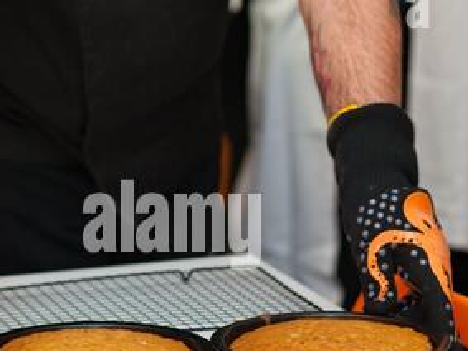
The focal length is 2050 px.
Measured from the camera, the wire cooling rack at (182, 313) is 2.42m away.
